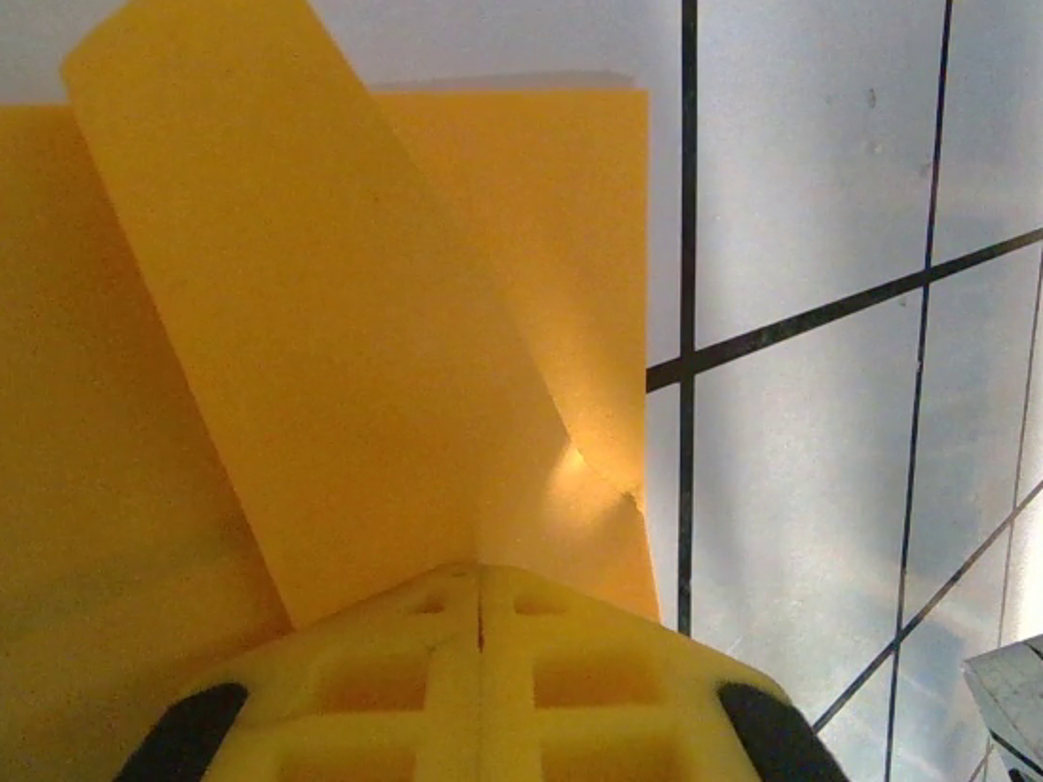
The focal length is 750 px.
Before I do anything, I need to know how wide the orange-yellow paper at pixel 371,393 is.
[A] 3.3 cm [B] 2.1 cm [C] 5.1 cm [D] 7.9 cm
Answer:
[A] 3.3 cm
